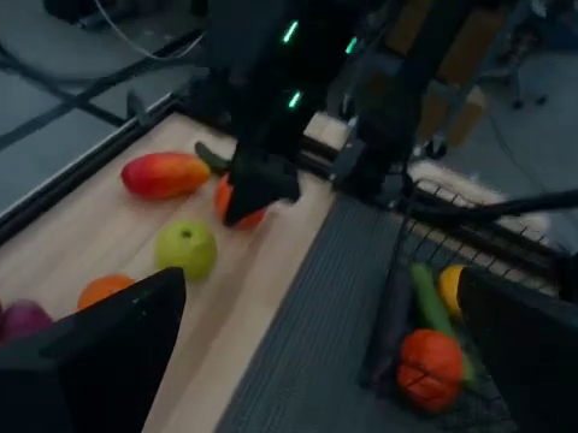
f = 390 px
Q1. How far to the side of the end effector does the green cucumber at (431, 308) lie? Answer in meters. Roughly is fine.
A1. Looks like 0.17 m right.

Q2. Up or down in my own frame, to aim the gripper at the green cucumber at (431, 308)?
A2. Go down.

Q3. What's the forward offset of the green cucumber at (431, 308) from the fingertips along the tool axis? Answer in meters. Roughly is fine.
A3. Roughly 0.34 m ahead of the tips.

